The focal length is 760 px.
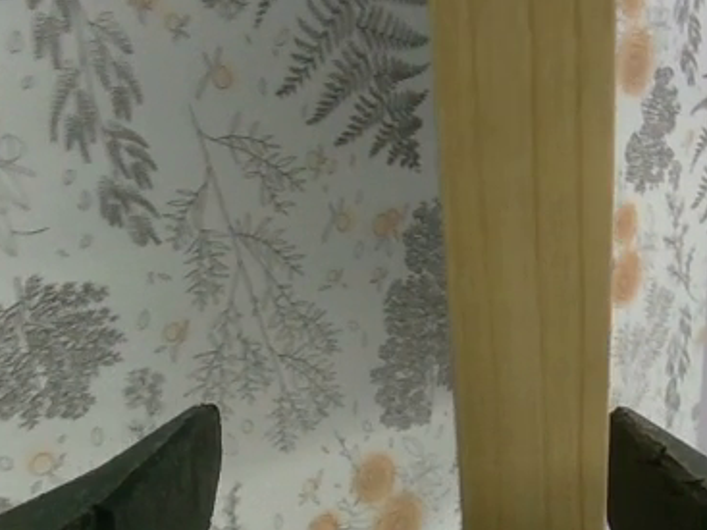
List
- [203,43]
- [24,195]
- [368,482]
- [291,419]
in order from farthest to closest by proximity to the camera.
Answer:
[368,482]
[291,419]
[203,43]
[24,195]

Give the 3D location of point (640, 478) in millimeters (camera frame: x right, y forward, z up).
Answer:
(46, 116, -35)

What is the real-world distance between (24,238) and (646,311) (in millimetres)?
429

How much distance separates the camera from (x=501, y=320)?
94mm

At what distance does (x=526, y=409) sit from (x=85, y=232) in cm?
23.8

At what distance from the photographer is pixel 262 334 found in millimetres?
353

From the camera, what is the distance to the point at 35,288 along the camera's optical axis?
11.40 inches

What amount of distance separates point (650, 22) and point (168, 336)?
0.36 m

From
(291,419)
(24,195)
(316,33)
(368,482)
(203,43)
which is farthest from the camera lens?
(368,482)

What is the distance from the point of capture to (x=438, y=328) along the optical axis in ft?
1.38

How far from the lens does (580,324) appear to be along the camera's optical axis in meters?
0.09

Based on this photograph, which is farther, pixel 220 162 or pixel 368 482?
pixel 368 482

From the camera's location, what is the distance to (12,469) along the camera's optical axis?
0.29 metres

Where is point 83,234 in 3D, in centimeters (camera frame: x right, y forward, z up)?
(-10.1, 29.7, 1.1)

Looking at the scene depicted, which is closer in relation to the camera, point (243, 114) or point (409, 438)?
point (243, 114)

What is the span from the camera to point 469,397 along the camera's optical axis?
98mm

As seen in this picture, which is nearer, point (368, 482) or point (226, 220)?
point (226, 220)

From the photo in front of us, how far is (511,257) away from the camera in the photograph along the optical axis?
3.62 inches

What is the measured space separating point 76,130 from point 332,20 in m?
0.12

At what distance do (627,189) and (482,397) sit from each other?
444 millimetres

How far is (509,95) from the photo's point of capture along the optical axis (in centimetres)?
8.7

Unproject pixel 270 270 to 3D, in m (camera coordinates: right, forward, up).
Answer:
(-0.037, 0.349, -0.003)

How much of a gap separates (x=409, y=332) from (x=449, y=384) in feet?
0.16
